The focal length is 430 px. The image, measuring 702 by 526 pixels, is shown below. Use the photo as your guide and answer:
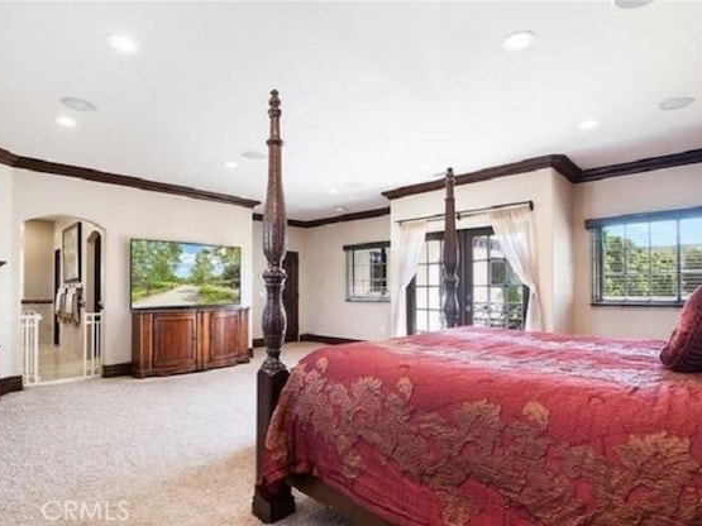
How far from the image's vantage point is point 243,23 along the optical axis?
2341 millimetres

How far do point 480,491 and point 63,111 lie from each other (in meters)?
4.06

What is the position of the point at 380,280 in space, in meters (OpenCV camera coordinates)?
(0.55, 0.32, 8.02)

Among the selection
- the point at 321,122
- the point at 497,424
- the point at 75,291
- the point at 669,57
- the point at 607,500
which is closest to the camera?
the point at 607,500

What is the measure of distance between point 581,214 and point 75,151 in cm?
597

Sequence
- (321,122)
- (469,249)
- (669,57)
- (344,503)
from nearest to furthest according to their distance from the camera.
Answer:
(344,503), (669,57), (321,122), (469,249)

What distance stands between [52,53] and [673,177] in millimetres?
5857

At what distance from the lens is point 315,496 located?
2118mm

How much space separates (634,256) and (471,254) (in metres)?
1.85

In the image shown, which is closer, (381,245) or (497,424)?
(497,424)

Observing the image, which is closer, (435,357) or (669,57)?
(435,357)

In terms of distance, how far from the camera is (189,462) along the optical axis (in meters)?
2.89

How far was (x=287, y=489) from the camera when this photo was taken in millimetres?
2276

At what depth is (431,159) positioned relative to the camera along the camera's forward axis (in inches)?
193

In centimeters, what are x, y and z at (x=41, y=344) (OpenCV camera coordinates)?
(-598, 157, 822)

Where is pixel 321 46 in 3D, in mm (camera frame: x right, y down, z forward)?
(-175, -1307, 2571)

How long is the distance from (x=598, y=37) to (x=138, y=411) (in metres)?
4.65

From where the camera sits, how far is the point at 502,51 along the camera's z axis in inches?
104

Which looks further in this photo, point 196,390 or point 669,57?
point 196,390

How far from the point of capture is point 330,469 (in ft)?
6.59

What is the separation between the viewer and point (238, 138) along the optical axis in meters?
4.17

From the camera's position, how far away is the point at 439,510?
1.60 meters

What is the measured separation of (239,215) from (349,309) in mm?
2800
